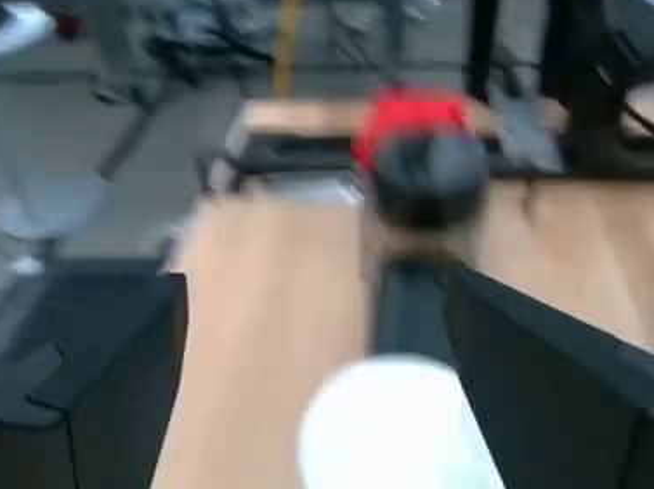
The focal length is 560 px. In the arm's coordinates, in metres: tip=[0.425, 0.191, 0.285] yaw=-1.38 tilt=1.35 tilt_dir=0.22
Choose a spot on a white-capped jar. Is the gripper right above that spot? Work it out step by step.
White-capped jar: pixel (389, 427)
Where the gripper would land: (337, 405)
Gap right in the image ≈ 0.010 m
Gap up in the image ≈ -0.006 m
Image right, in the arm's axes = (cos(yaw), sin(yaw)) = (cos(-1.38), sin(-1.38)) = (0.190, -0.982)
Image up, in the arm's axes = (-sin(yaw), cos(yaw)) = (0.982, 0.190)
Move = gap right × image right + gap up × image up = 0.010 × (0.190, -0.982) + (-0.006) × (0.982, 0.190) = (-0.004, -0.011) m
Goal = tip + move = (0.425, 0.191) + (-0.004, -0.011) = (0.421, 0.180) m
Length of the move = √((-0.004)² + (-0.011)²) = 0.012 m
Lined up (within 0.02 m)? 0.012 < 0.02, so yes
